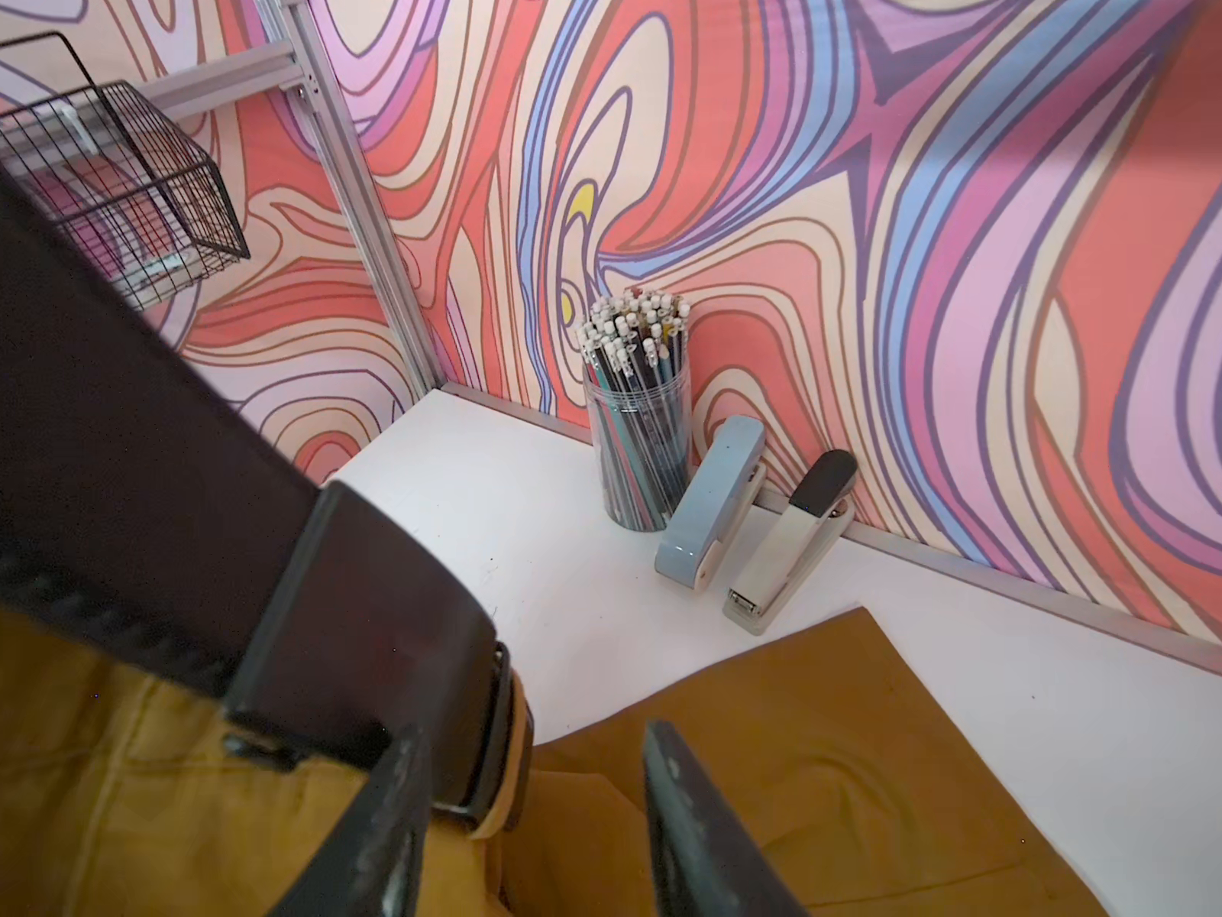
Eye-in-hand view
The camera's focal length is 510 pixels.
Measure the grey stapler at column 817, row 517 for me, longest side. Give it in centimeters. Return JSON.

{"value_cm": 15.5}

